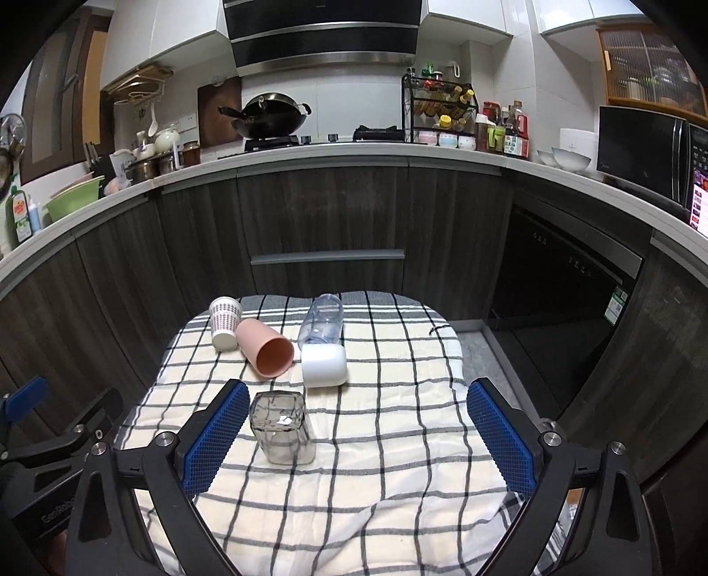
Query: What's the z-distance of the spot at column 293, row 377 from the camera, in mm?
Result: 437
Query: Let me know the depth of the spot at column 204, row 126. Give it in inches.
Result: 43.3
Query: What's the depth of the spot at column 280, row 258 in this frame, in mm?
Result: 1000
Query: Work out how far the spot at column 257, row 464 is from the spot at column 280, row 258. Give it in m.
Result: 0.819
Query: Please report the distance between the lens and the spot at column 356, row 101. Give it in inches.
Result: 44.4
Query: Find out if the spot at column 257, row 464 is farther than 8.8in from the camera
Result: Yes.
